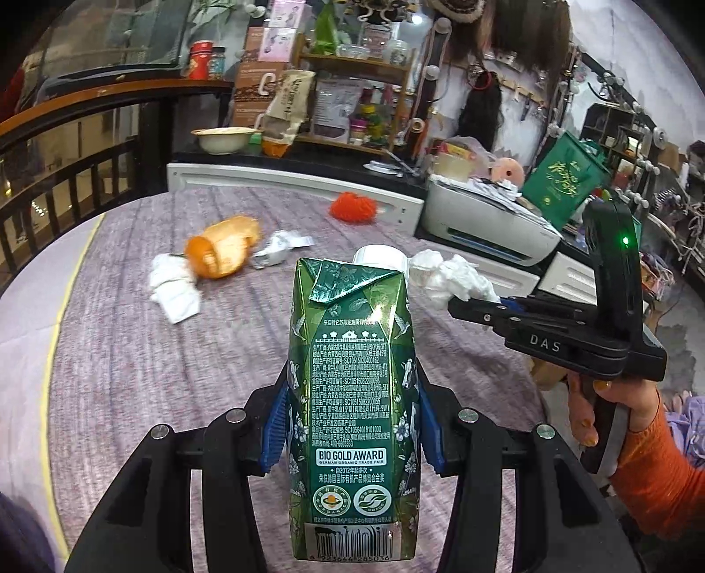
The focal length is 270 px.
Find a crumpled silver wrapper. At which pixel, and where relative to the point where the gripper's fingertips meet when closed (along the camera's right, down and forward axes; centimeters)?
[279,248], offset (-8.4, -8.8, 16.9)

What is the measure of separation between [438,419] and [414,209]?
0.644 m

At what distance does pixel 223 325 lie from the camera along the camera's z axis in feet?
0.754

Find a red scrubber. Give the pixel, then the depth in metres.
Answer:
(354, 207), 0.431 metres

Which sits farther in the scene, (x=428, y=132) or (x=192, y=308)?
(x=428, y=132)

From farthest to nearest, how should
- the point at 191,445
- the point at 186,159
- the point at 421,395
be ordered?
the point at 186,159 > the point at 421,395 > the point at 191,445

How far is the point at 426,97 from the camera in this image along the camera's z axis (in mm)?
723

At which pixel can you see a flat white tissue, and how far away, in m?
(174,287), 0.226 m

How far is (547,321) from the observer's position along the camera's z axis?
0.132 m

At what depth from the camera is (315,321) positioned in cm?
9.7

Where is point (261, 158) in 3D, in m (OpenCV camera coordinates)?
(-0.246, -0.369, 0.631)

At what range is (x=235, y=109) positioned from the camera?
0.752 meters

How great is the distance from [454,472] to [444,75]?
1082 mm

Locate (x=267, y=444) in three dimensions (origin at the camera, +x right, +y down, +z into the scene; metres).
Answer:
(-0.025, 0.044, 0.068)

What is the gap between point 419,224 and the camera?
0.699 metres

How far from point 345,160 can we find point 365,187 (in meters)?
0.151

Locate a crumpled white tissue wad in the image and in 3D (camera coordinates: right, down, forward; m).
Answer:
(449,275), at (0.072, -0.015, 0.194)

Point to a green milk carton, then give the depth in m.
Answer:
(350, 396), 0.086 m

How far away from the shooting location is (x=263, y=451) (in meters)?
0.065

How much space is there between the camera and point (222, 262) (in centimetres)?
26.0

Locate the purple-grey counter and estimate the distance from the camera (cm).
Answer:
[133,374], 16.2 cm

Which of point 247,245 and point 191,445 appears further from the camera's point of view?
point 247,245

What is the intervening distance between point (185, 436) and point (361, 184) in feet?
2.198
